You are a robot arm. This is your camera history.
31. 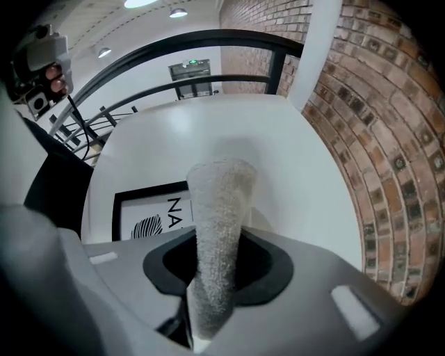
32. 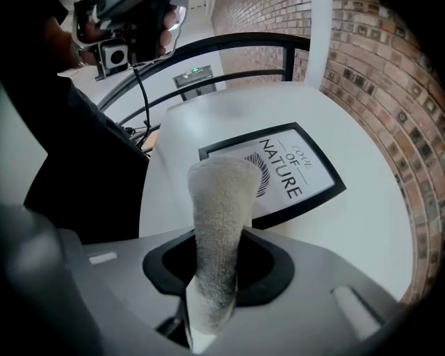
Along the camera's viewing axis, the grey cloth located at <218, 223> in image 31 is 0.077 m out.
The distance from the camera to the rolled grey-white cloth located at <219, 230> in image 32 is 0.075 m.
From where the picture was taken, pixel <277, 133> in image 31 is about 0.205 m away.
